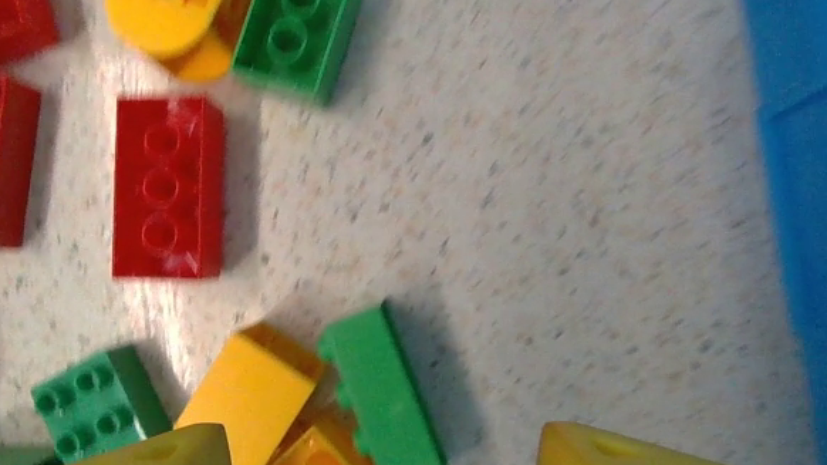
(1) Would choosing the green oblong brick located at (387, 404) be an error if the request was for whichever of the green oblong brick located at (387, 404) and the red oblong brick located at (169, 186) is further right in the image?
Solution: No
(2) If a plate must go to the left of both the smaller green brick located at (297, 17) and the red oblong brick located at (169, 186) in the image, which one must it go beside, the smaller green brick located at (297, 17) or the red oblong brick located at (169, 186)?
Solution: The red oblong brick
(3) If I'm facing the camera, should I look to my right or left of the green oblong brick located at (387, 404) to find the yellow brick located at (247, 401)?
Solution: Right
